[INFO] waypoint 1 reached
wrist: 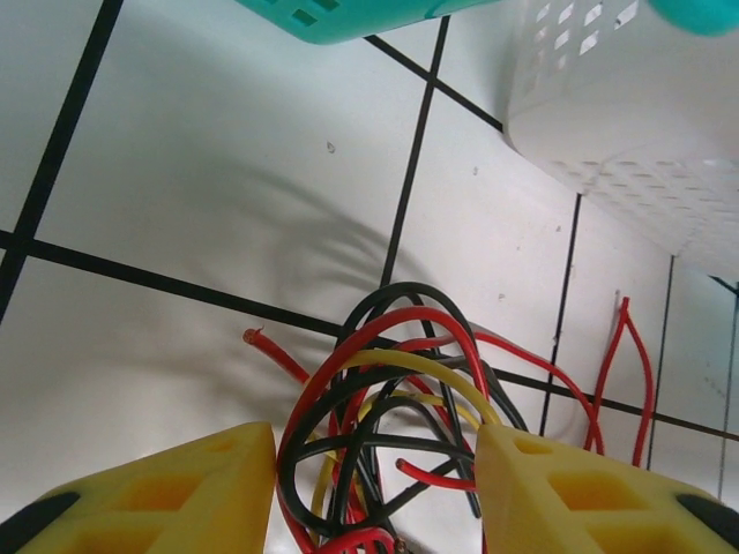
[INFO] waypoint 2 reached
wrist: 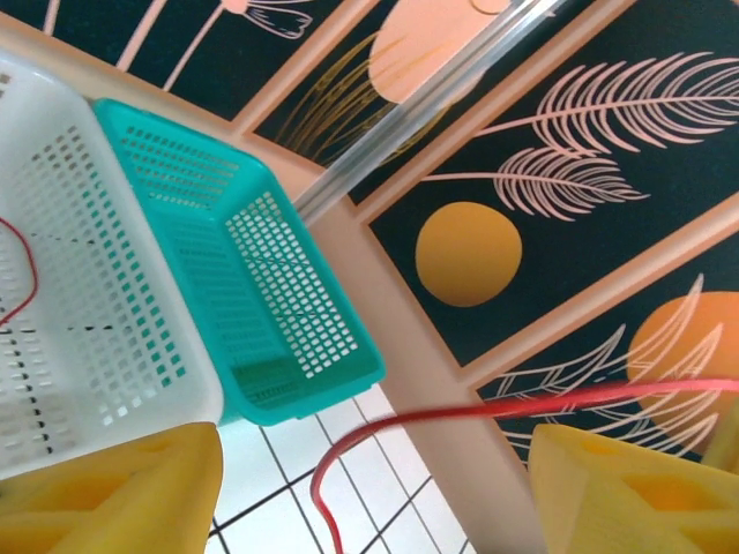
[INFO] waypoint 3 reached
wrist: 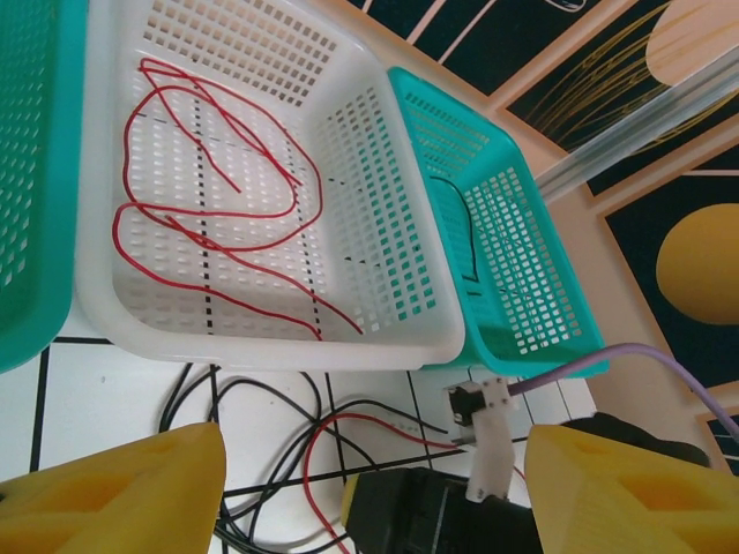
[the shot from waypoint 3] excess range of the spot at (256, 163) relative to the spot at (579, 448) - 0.36 metres
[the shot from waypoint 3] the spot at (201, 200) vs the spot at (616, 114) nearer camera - the spot at (201, 200)
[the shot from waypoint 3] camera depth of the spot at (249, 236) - 0.39 metres
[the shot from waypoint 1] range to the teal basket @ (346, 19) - 0.12 metres
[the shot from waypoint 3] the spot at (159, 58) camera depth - 0.41 metres
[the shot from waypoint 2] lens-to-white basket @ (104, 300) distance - 0.36 metres
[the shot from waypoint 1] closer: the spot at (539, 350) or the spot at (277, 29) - the spot at (277, 29)
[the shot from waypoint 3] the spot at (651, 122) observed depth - 0.73 metres
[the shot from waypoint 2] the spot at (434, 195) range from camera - 0.80 metres
